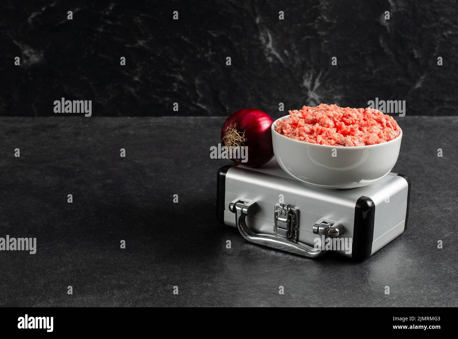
To grasp the metal latch clasp, the gripper must open about 3 cm.
To grasp the red onion, the gripper must open about 8 cm.
The actual length of the metal latch clasp is close to 5 cm.
The longest side of the white bowl rim is approximately 16 cm.
